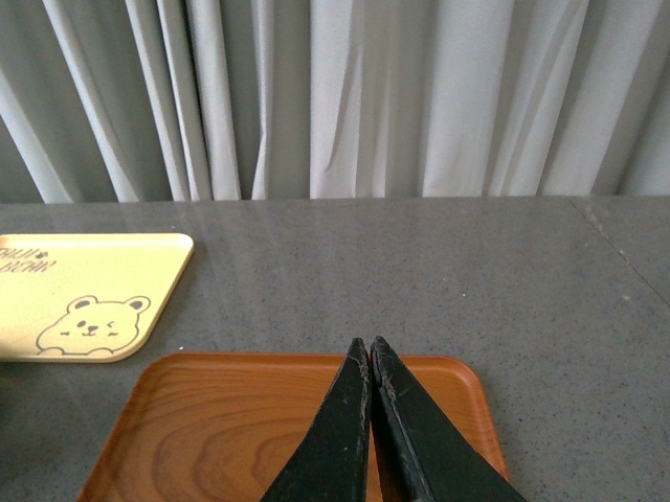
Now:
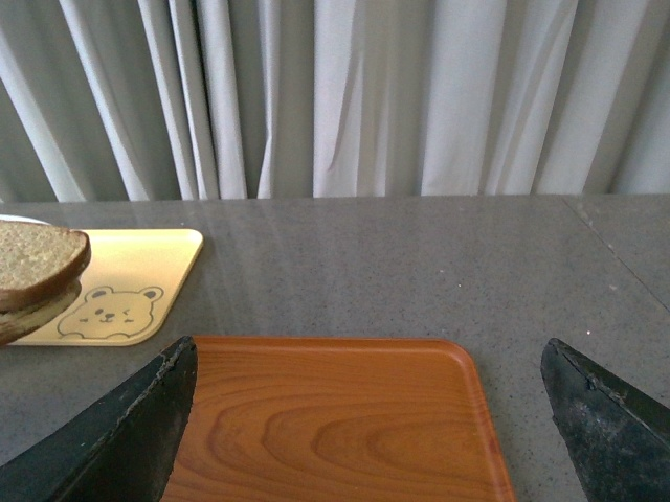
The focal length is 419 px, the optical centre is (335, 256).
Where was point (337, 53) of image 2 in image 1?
[335, 48]
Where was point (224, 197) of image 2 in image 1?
[217, 198]
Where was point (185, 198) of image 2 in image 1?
[176, 199]
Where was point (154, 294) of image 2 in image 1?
[141, 304]
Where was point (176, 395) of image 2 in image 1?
on the gripper
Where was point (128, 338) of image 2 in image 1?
[111, 353]
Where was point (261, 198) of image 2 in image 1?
[255, 199]
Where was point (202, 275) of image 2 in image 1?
[192, 283]
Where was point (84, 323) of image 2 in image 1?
[65, 337]
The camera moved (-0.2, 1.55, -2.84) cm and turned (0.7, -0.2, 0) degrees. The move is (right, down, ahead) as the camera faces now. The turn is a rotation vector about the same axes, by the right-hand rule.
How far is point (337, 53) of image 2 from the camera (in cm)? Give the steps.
Same point in image 1: (335, 48)
Lens distortion: small
With the camera's turn undone = (335, 48) rotated by (-0.7, 0.2, 0) degrees = (336, 54)
Shift in x = 336 - 337 = -1 px, too small to triangulate
Estimated depth: about 56.7 cm
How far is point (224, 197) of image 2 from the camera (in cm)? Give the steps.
Same point in image 1: (217, 198)
Lens distortion: small
With the camera's turn undone = (217, 198) rotated by (-0.7, 0.2, 0) degrees = (219, 203)
Shift in y = 203 - 197 = 6 px, too small to triangulate
Estimated depth: about 73.0 cm
